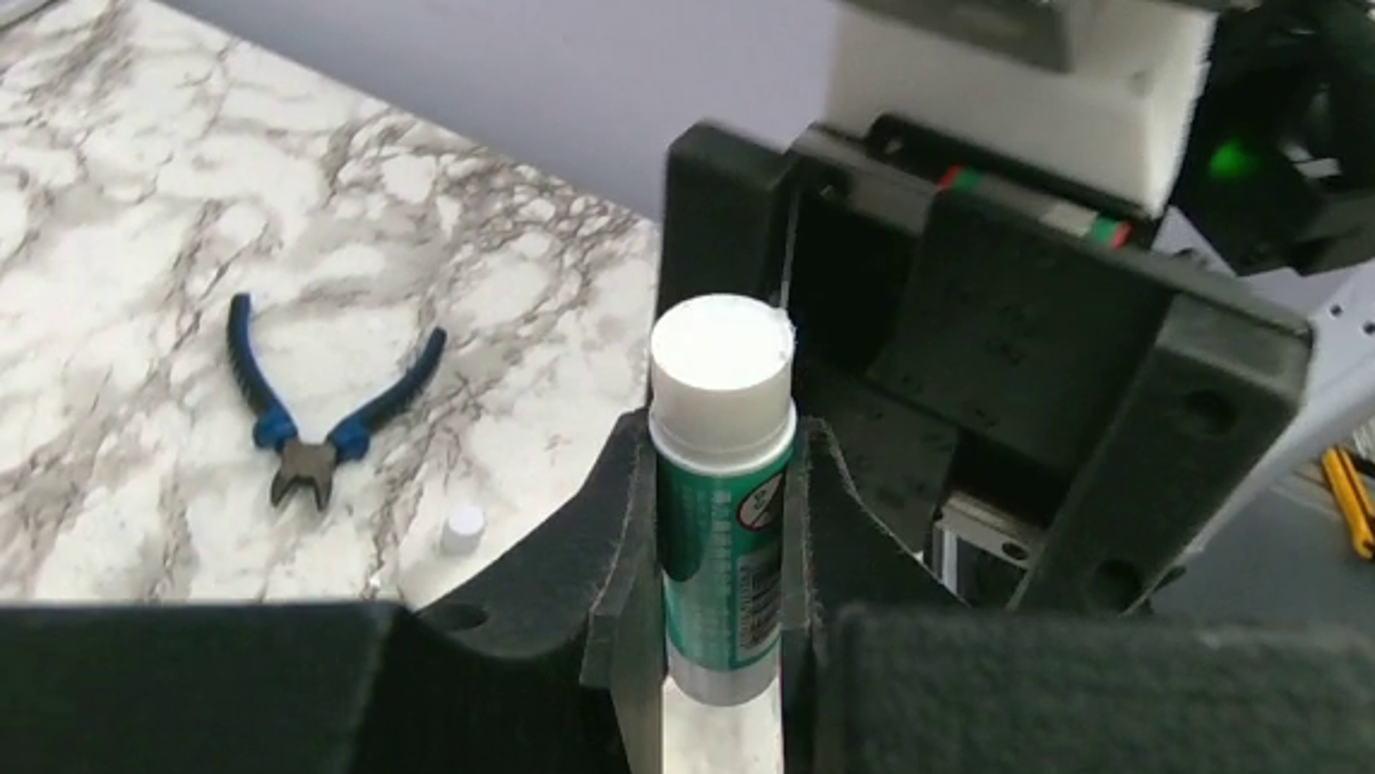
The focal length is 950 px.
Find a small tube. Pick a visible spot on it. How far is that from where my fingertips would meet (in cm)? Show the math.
Where the fingertips would meet: at (734, 441), depth ≈ 14.9 cm
Small tube: at (724, 347), depth ≈ 11.6 cm
Ahead = object depth − fingertip depth = 11.6 − 14.9 = -3.3 cm
Right of the fingertips ≈ 0.0 cm
Down from the fingertips ≈ -1.6 cm
Total distance = √(ahead² + right² + down²) = √((-3.3)² + 0.0² + (-1.6)²) = 3.7 cm
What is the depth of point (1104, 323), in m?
0.149
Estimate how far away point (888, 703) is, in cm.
3.1
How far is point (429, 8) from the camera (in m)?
0.727
